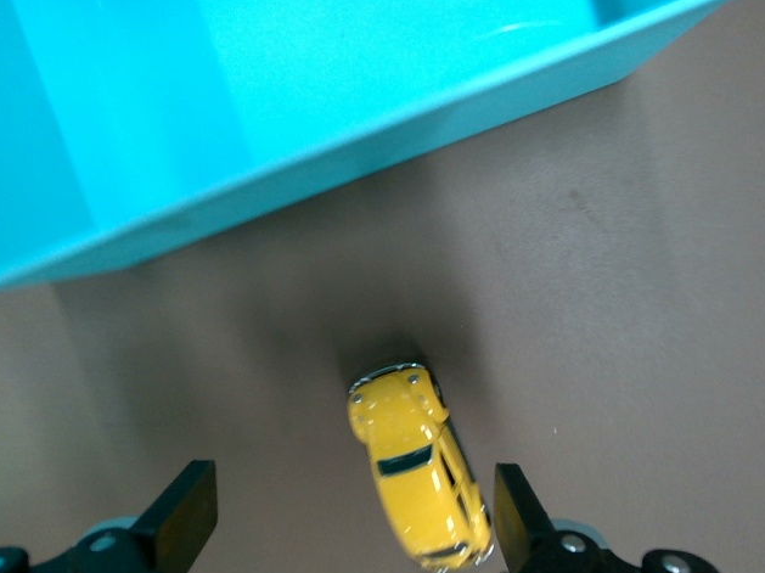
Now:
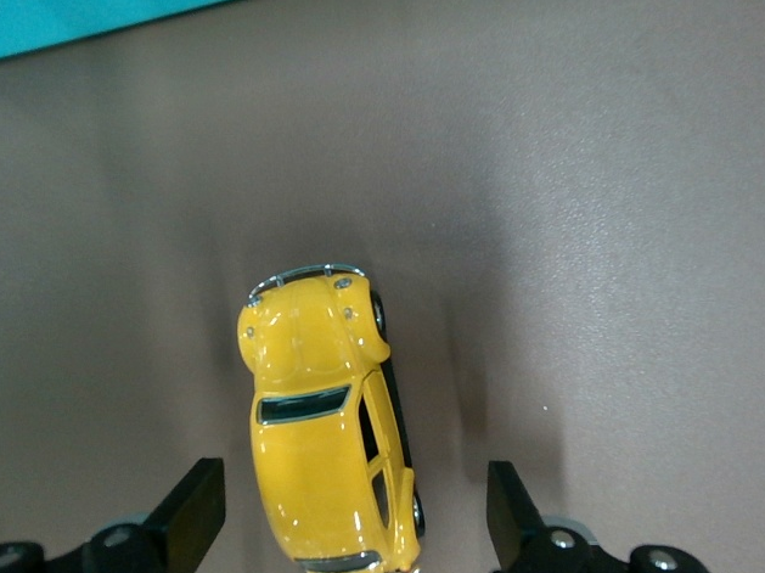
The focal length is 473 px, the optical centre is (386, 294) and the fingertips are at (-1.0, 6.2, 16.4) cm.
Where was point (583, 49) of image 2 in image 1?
[537, 200]
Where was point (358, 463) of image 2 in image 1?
[446, 491]
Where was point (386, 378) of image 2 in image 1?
[450, 430]
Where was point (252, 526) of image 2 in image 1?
[368, 531]
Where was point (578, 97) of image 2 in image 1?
[541, 231]
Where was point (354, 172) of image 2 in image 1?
[403, 299]
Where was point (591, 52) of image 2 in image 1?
[543, 202]
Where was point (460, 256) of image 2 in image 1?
[482, 342]
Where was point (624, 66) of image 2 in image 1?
[567, 208]
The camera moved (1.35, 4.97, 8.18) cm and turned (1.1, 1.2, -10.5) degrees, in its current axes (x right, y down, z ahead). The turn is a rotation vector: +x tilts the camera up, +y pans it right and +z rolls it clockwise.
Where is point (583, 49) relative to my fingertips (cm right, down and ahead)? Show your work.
In image 1: (537, 200)
Lens distortion: small
With the camera's turn undone = (537, 200) rotated by (-1.1, -1.2, 10.5) degrees = (539, 238)
Disparity in y = 238 - 49 = 189 px
Pixels from centre = 238 - 294 = -56 px
Depth = (focal length · move down - pixels from centre · move ahead) / disparity = (473 · 4.97 - (-56) · 8.18) / 189 = (2350.81 - (-458.08)) / 189 = 2808.89 / 189 = 14.9 cm
Right of the camera = (x - centre x) · depth / focal length = (583 - 386) · 14.9 / 473 = 6.2 cm
Down from the camera = (y - centre y) · depth / focal length = (49 - 294) · 14.9 / 473 = -7.7 cm
From the fingertips = (right, down, depth) - fingertips = (6.2, -7.7, 14.9) - (-1.0, 6.2, 16.4) = (7.2, -13.9, -1.5) cm
Between the fingers? no
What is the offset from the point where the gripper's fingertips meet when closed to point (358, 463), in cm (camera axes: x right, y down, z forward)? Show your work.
In image 1: (446, 491)
Lens distortion: small
With the camera's turn undone = (446, 491) rotated by (-1.1, -1.2, 10.5) degrees = (399, 508)
Disparity in y = 508 - 463 = 45 px
Pixels from centre = 508 - 294 = 214 px
Depth = (focal length · move down - pixels from centre · move ahead) / disparity = (473 · 4.97 - 214 · 8.18) / 45 = (2350.81 - 1750.52) / 45 = 600.29 / 45 = 13.3 cm
Right of the camera = (x - centre x) · depth / focal length = (358 - 386) · 13.3 / 473 = -0.8 cm
Down from the camera = (y - centre y) · depth / focal length = (463 - 294) · 13.3 / 473 = 4.8 cm
From the fingertips = (right, down, depth) - fingertips = (-0.8, 4.8, 13.3) - (-1.0, 6.2, 16.4) = (0.2, -1.4, -3.1) cm
Between the fingers? maybe
